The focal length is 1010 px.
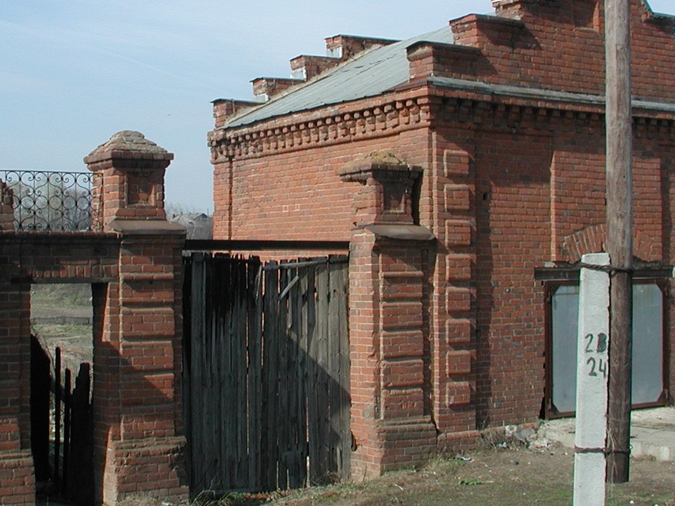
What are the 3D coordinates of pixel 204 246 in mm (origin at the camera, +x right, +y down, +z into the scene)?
(-1361, -65, 10274)

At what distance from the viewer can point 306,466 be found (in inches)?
437

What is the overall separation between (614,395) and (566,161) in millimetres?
3954

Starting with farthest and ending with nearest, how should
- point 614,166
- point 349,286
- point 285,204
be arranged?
point 285,204 > point 349,286 > point 614,166

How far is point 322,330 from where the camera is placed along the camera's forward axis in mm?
11230

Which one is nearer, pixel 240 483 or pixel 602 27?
pixel 240 483

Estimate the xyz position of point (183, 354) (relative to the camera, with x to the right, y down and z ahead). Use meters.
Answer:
(-1.56, 1.03, 10.18)

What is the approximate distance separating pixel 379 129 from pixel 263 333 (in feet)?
9.36

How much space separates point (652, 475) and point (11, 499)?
628 centimetres

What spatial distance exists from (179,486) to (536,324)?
16.1ft

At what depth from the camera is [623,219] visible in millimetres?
9271

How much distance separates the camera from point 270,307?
10873 mm

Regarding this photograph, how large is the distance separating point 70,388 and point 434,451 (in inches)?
157

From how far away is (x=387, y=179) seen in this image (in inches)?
435

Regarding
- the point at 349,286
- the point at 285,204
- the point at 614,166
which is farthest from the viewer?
the point at 285,204

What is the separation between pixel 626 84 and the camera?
936cm

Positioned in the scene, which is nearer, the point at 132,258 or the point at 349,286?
the point at 132,258

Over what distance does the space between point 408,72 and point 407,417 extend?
430 centimetres

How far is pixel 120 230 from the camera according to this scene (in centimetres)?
930

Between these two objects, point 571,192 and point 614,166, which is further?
point 571,192

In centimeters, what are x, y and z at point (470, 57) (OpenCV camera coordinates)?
(150, -222, 1152)

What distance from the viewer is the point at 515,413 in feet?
39.4

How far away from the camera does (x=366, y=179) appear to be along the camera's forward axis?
435 inches
